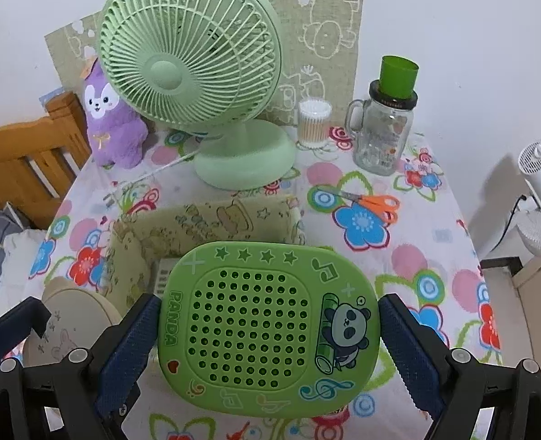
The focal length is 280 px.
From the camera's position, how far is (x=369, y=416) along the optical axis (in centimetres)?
22.4

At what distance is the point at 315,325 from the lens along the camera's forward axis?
4.07 inches

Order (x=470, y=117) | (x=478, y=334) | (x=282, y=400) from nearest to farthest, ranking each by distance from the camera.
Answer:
(x=282, y=400) → (x=478, y=334) → (x=470, y=117)

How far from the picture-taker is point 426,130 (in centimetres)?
51.4

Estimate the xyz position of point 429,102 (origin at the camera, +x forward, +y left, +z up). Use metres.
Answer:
(0.459, -0.320, 0.235)

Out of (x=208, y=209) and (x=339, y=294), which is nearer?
(x=339, y=294)

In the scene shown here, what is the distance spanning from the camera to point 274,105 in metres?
0.496

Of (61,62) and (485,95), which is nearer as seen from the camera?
(61,62)

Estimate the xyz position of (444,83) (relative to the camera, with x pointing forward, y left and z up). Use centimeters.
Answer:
(42.0, -33.9, 26.5)

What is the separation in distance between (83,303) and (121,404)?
0.067 metres

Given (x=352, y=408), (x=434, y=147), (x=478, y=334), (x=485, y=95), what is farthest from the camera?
(x=434, y=147)

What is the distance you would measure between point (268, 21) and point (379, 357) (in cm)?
35.2

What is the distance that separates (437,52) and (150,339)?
1.861ft

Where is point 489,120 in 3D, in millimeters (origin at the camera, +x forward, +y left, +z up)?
(462, -500, 227)

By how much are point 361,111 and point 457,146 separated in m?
0.322

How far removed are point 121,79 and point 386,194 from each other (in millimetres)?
396

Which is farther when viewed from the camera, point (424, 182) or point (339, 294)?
point (424, 182)

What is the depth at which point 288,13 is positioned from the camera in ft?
1.168

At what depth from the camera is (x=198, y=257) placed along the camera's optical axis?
11.4 centimetres

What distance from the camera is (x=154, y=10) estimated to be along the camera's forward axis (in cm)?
17.9

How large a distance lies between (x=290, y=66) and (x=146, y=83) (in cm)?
27.6

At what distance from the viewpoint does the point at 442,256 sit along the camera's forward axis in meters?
0.333

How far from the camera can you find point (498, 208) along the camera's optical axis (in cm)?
69.2
